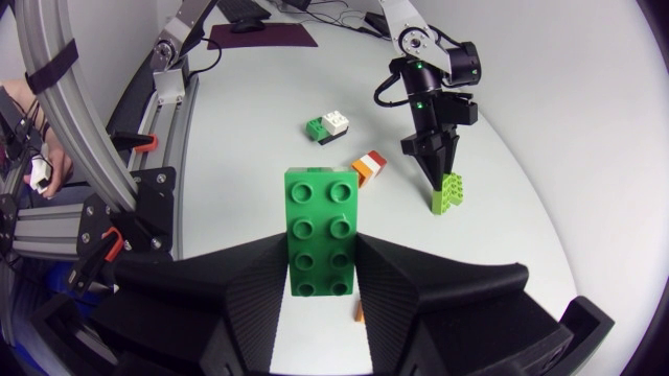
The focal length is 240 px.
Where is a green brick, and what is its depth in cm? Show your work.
Location: (321, 188)
Edges: (286, 232), (355, 231)
Span in pixels = √((355 - 286)² + (232 - 231)²) = 69 px
Real span ≈ 3.0 cm
Depth = focal length · real span / span in pixels = 240 · 3.0 / 69 = 10.4 cm
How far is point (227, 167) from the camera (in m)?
0.344
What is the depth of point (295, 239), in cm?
10.1
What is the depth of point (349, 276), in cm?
10.6
